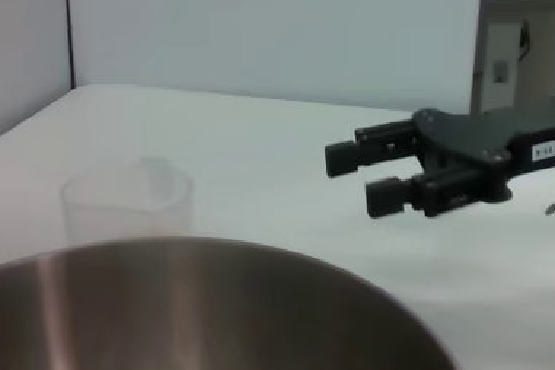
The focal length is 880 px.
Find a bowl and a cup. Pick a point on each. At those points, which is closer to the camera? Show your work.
Bowl: pixel (153, 347), depth ≈ 39.0 cm
Cup: pixel (130, 200), depth ≈ 49.6 cm
Comparison: 39.0 < 49.6
Closer: bowl
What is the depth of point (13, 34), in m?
0.78
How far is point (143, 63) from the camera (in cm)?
88.6
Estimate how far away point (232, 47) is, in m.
0.86
